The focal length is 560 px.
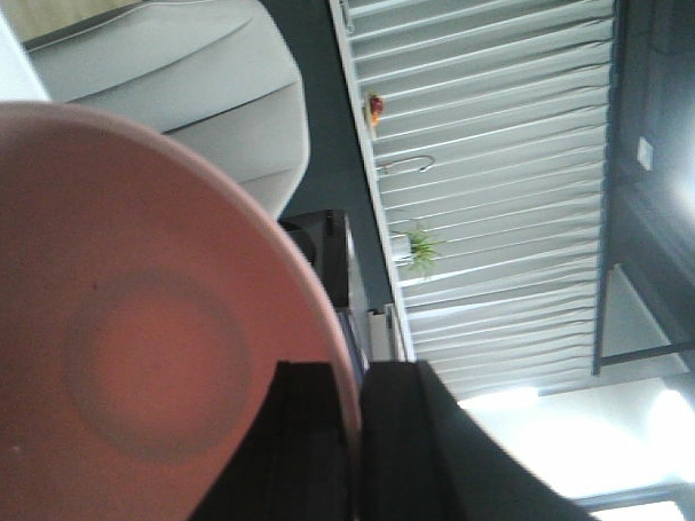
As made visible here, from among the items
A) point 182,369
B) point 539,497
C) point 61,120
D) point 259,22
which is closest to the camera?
point 539,497

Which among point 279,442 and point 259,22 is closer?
point 279,442

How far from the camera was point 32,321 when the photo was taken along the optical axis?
16.9 cm

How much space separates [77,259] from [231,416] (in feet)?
0.210

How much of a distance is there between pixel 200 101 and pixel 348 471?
1008 millimetres

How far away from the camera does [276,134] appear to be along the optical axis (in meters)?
1.081

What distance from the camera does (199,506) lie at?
0.078 meters

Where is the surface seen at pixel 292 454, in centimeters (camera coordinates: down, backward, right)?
(3.1, -9.1, -0.9)

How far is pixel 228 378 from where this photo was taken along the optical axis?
0.551ft

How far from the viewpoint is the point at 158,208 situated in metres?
0.147

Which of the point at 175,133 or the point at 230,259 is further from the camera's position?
the point at 175,133

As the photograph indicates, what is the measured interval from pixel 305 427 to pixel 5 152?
9.7 cm

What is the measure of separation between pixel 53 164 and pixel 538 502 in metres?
0.127

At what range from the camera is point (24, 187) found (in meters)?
0.142

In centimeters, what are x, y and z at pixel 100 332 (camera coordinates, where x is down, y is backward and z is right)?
(2.2, -17.2, -7.5)

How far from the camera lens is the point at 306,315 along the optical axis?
13.8cm

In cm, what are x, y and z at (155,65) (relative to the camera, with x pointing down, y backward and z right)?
(-31.8, -91.8, -31.4)

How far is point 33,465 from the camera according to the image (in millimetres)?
168

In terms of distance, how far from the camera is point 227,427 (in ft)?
0.550

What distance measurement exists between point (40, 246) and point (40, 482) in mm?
69

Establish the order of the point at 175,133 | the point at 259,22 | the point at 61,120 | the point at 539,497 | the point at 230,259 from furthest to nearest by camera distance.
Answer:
the point at 175,133 > the point at 259,22 > the point at 230,259 > the point at 61,120 > the point at 539,497

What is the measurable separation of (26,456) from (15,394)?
0.72 inches

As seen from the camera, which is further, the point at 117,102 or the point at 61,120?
the point at 117,102
